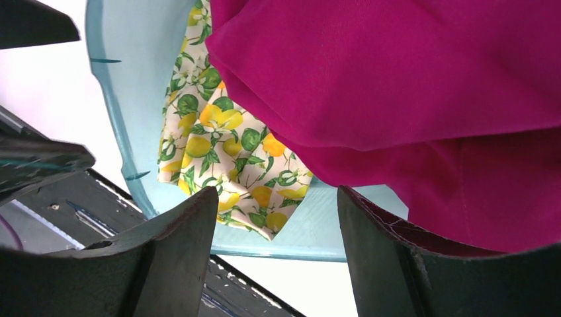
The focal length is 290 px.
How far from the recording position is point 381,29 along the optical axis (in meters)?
0.12

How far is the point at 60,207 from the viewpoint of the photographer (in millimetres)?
393

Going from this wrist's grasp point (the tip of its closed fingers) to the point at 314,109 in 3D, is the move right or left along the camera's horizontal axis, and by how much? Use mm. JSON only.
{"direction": "right", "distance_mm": 21}

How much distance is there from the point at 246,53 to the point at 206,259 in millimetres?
119

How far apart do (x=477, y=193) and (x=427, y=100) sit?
6.0cm

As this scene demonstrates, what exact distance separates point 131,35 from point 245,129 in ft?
0.41

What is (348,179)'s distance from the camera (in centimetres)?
24.6

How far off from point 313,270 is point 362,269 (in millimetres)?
258

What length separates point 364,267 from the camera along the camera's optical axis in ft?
0.34

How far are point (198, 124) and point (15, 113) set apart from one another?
11.12 inches

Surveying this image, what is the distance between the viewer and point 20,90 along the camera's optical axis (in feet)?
1.15

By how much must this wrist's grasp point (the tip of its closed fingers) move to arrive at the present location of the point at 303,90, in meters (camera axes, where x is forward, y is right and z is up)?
(0.006, 0.015, 0.055)

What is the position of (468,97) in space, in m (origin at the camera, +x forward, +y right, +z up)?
(0.111, 0.074, 0.024)

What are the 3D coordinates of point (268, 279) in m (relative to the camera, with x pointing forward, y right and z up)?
(0.364, -0.013, -0.154)

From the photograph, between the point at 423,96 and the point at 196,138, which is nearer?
the point at 423,96

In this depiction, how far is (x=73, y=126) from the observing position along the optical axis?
352 mm

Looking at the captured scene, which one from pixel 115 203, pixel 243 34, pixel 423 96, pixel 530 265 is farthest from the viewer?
pixel 115 203

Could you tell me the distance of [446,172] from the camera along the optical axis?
162 mm

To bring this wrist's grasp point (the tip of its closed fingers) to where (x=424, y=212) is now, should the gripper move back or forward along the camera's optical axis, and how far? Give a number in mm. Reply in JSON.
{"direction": "forward", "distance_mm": 33}

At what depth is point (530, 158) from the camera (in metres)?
0.12

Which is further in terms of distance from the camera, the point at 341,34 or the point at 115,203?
the point at 115,203

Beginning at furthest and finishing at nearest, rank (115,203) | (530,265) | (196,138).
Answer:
(115,203) > (196,138) > (530,265)

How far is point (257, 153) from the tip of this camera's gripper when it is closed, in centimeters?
12.6

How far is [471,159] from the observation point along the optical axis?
140mm

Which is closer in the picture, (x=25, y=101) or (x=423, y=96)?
(x=423, y=96)

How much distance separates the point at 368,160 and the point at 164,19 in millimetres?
232

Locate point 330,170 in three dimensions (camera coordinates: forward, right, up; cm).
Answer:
(24.6, 4.4, -0.9)
